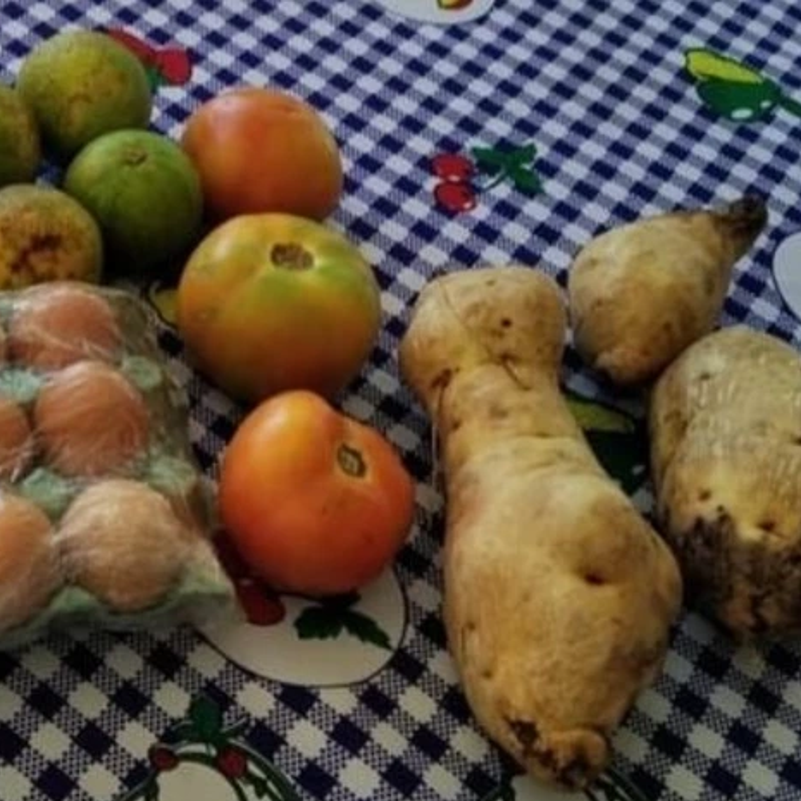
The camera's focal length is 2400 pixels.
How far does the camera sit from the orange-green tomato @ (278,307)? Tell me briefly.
Estimated at 94.6cm.
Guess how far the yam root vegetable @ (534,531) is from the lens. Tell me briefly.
Estimated at 89.0cm.
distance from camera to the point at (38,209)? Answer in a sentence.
The depth is 96.8cm.
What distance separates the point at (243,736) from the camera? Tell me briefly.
Somewhere near 89.6cm.
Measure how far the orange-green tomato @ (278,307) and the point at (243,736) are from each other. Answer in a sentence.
It comes to 17.1cm.
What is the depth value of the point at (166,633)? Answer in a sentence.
I'd estimate 91.9cm.
